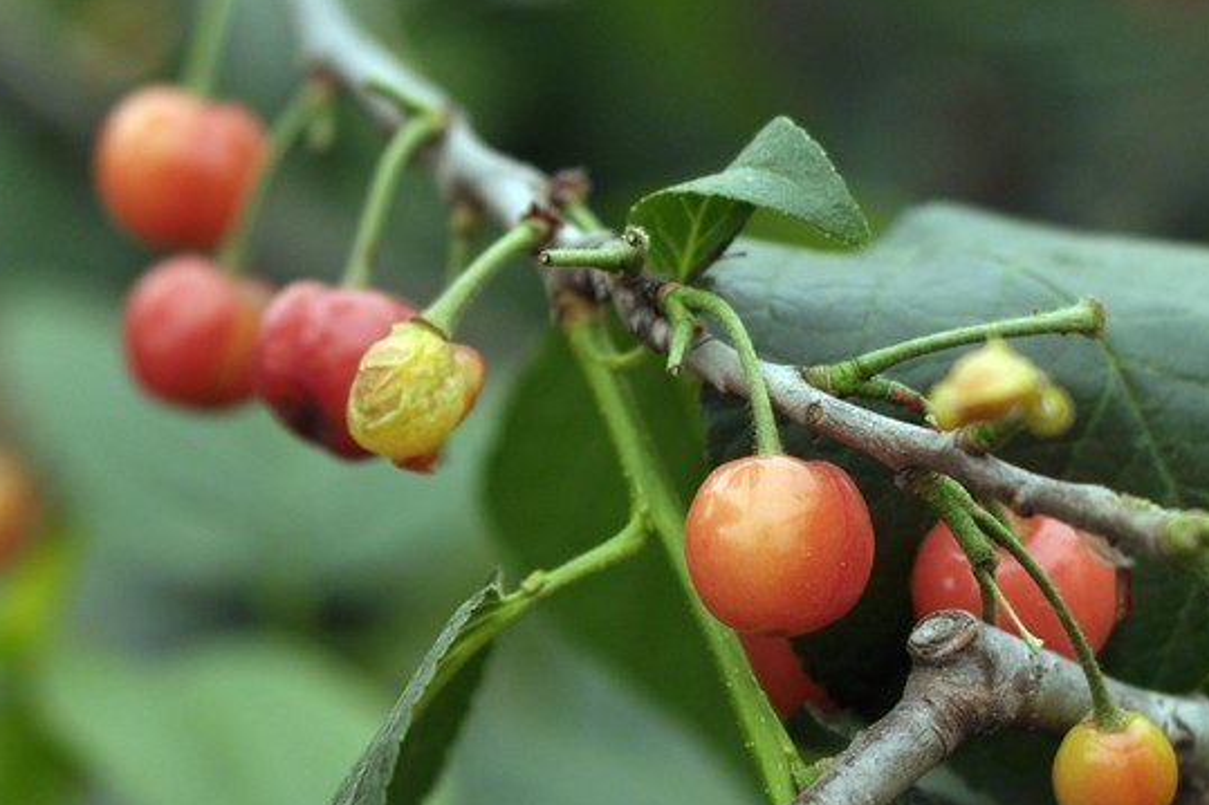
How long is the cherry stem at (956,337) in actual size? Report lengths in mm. 22 millimeters.
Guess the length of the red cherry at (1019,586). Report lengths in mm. 17 millimeters.
